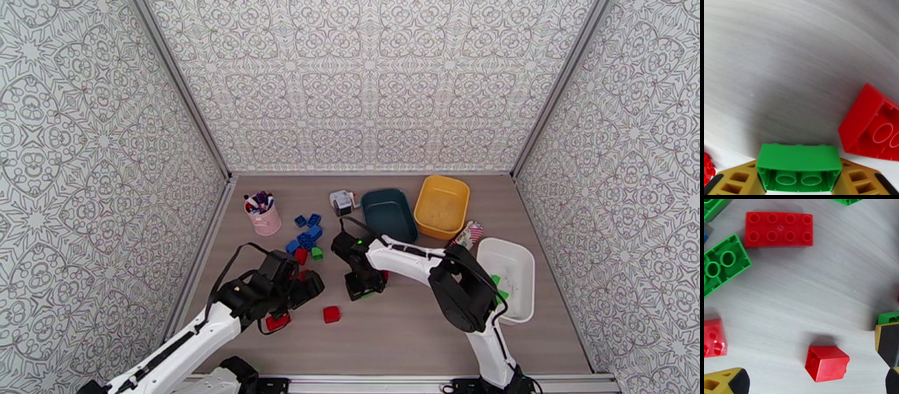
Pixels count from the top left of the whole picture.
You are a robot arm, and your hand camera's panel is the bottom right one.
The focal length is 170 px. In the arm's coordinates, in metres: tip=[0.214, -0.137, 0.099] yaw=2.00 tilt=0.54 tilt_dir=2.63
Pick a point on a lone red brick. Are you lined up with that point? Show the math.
Lone red brick: at (827, 363)
Where the gripper would land: (774, 333)
Gap right in the image ≈ 0.047 m
Gap up in the image ≈ -0.030 m
Image right, in the arm's axes = (cos(yaw), sin(yaw)) = (cos(2.00), sin(2.00)) = (-0.416, 0.909)
Image up, in the arm's axes = (-sin(yaw), cos(yaw)) = (-0.909, -0.416)
Move = gap right × image right + gap up × image up = 0.047 × (-0.416, 0.909) + (-0.030) × (-0.909, -0.416) = (0.008, 0.055) m
New position = tip + move = (0.214, -0.137) + (0.008, 0.055) = (0.222, -0.082) m
Length of the move = √(0.008² + 0.055²) = 0.056 m
Lined up (within 0.02 m)? 0.056 ≥ 0.02, so no
